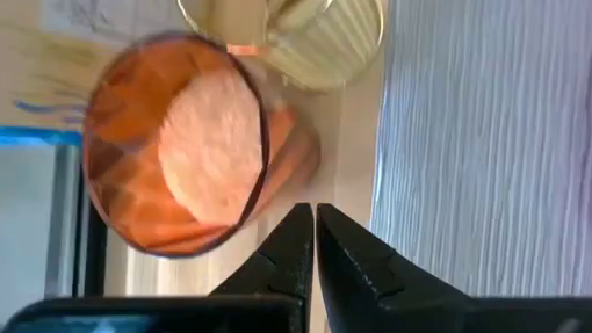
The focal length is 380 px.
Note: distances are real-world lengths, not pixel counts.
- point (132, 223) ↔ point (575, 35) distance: 23.8 cm
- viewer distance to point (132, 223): 17.0 cm
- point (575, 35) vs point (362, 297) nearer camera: point (362, 297)
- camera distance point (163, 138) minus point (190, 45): 3.8 cm
